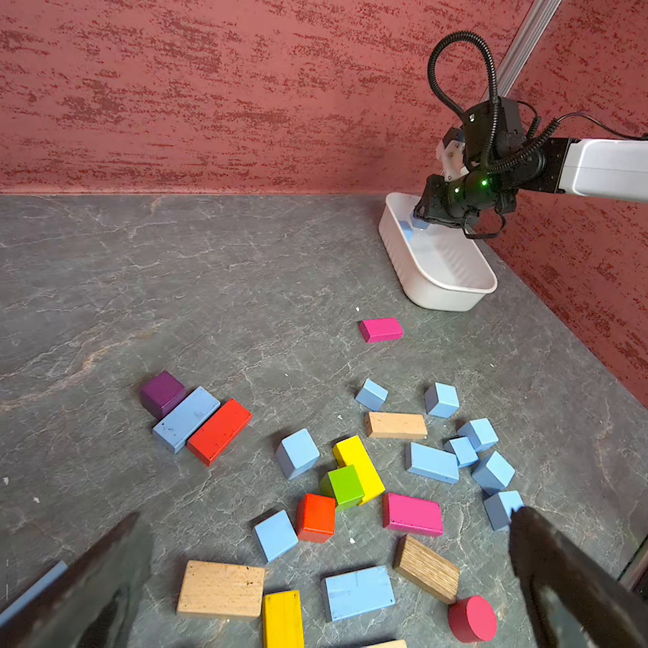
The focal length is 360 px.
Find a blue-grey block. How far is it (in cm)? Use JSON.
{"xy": [494, 473], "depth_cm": 41.9}
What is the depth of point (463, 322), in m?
0.633
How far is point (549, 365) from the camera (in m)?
0.637
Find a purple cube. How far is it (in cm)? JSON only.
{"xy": [163, 392], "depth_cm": 35.0}
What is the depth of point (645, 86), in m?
0.614
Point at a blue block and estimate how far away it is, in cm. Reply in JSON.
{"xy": [196, 408], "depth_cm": 36.5}
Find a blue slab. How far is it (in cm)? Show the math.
Position in the image: (430, 462)
Edges: (407, 456), (458, 470)
Size in pixels = √((458 − 407)² + (470 − 456)²) = 53 px
Real size ≈ 6.4 cm
Depth = focal length × real size ÷ size in pixels = 360 × 6.4 ÷ 53 = 43.5 cm
